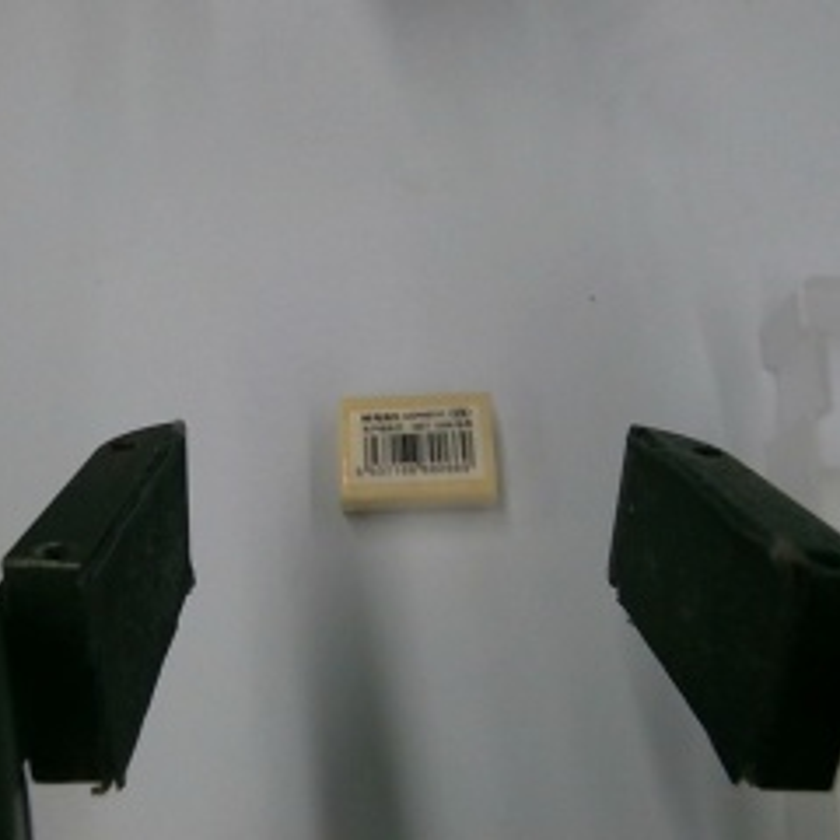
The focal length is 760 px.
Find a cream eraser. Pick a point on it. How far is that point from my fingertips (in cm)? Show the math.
Where the fingertips would meet: pixel (388, 464), depth: about 11.2 cm
Cream eraser: pixel (418, 463), depth: about 15.7 cm
Ahead = object depth - fingertip depth = 15.7 - 11.2 = 4.5 cm
Right of the fingertips: about 1.0 cm
Down from the fingertips: about 0.3 cm
Straight-line distance = sqrt(ahead^2 + right^2 + down^2) = sqrt(4.5^2 + 1.0^2 + 0.3^2) = 4.6 cm
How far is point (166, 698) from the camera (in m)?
0.157
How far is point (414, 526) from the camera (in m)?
0.165
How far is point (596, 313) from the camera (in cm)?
17.9
